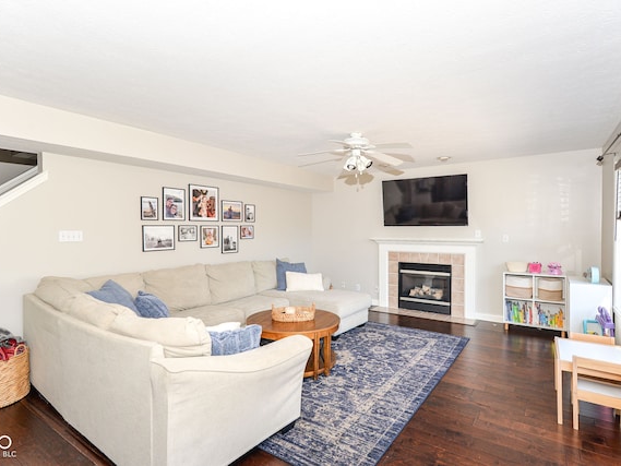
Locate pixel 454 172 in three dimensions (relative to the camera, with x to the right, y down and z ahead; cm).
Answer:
(226, -94, 548)

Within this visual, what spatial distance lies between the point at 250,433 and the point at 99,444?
918 millimetres

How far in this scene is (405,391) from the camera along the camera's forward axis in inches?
118

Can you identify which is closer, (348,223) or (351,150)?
(351,150)

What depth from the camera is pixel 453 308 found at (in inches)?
216

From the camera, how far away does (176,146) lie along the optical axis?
398 cm

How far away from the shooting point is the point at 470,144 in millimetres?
4203

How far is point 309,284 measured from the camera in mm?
5204

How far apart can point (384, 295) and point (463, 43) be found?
15.6 ft

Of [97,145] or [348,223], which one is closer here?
[97,145]

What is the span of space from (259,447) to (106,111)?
116 inches

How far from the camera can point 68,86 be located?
2.54 m

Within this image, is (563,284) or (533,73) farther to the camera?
(563,284)

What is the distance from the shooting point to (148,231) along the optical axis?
4299mm

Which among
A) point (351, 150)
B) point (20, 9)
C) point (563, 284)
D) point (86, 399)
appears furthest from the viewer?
point (563, 284)

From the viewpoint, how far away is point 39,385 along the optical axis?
114 inches

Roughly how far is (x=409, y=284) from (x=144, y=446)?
4.92 m

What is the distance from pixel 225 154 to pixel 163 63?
7.81 feet

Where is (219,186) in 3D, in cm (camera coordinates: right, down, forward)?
(-132, -69, 518)

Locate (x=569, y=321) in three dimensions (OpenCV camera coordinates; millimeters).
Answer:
(2916, 995, 3921)

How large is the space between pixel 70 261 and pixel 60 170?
2.97ft

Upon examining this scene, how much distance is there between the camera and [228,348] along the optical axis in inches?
82.2

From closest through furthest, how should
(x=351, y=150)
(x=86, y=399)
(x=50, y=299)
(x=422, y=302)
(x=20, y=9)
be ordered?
(x=20, y=9)
(x=86, y=399)
(x=50, y=299)
(x=351, y=150)
(x=422, y=302)
